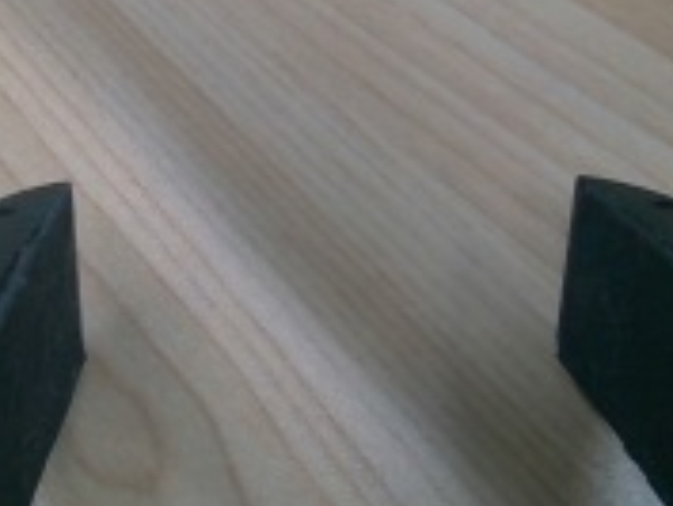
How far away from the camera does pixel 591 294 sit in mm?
89

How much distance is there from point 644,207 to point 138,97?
2.88 inches

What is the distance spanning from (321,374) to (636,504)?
0.039 m

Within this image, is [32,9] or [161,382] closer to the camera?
[161,382]

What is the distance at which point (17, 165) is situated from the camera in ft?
0.378

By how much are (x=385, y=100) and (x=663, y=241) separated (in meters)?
0.056

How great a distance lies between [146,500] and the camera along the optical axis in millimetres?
98

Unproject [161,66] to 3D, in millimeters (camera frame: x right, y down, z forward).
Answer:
(-27, -29, 125)

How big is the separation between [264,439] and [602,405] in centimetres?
3.9

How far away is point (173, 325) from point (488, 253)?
0.044 metres

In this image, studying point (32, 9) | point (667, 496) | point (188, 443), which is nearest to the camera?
point (667, 496)

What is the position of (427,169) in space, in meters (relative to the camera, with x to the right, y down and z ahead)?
(0.013, -0.012, 0.121)

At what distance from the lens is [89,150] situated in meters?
0.117

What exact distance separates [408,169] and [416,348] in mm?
27

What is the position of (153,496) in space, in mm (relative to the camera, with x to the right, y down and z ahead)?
(-22, 28, 98)

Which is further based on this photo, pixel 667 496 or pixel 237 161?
pixel 237 161

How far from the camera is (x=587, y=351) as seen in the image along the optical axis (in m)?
0.098

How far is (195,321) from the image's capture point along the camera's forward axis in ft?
0.353

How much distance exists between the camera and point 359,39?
0.427ft

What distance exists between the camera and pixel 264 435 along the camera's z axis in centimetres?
10.2

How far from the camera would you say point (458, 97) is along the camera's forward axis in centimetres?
12.7

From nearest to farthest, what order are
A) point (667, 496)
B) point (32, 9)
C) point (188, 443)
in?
1. point (667, 496)
2. point (188, 443)
3. point (32, 9)

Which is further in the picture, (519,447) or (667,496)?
(519,447)
